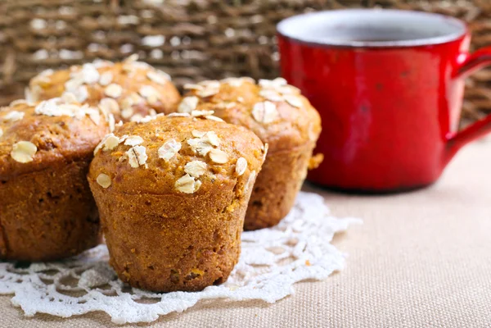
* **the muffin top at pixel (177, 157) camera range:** 34.9 cm
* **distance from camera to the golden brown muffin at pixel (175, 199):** 34.5 cm
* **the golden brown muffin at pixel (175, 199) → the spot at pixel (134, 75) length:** 10.5 cm
